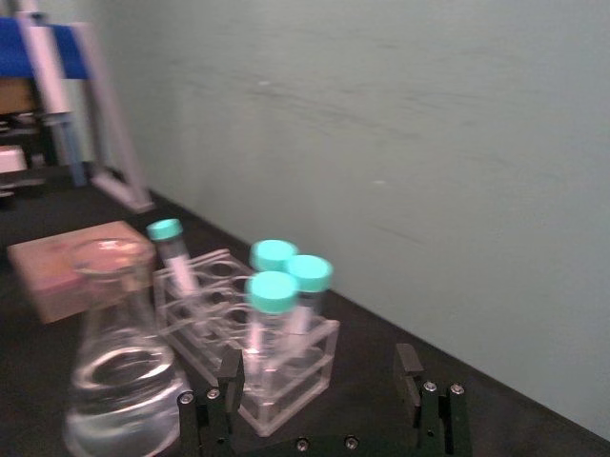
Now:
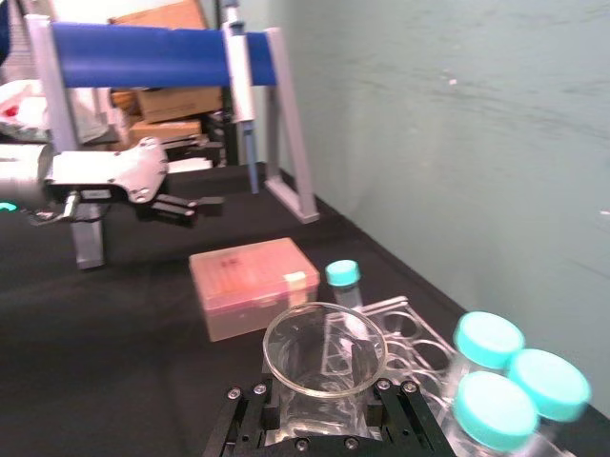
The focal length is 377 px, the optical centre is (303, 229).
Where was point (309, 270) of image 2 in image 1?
[141, 244]
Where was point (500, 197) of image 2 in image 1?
[311, 178]
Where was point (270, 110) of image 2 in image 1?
[89, 106]
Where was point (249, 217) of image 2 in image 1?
[77, 213]
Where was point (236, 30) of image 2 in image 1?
[35, 21]
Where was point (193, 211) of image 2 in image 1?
[11, 193]
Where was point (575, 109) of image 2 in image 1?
[350, 105]
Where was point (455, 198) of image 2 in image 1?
[278, 183]
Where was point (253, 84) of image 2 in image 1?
[64, 77]
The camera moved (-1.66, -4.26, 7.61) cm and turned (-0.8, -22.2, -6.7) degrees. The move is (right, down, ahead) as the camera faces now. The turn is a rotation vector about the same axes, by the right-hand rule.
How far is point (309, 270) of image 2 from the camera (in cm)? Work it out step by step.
In image 1: (141, 244)
Lens distortion: small
Without the rotation = (141, 244) rotated by (0.8, 22.2, 6.7) degrees = (296, 228)
Disparity in y = 228 - 270 = -42 px
Pixels from centre = 228 - 229 = -1 px
Depth = (focal length * move down - pixels from centre * move ahead) / disparity = (377 * (-4.26) - (-1) * 7.61) / (-42) = (-1606.02 - (-7.61)) / (-42) = -1598.41 / (-42) = 38.1 cm
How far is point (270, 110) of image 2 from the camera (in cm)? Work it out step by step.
In image 1: (89, 106)
Lens distortion: small
Without the rotation = (89, 106) rotated by (0.8, 22.2, 6.7) degrees = (267, 102)
Disparity in y = 102 - 110 = -8 px, too small to triangulate
Depth: about 60.2 cm
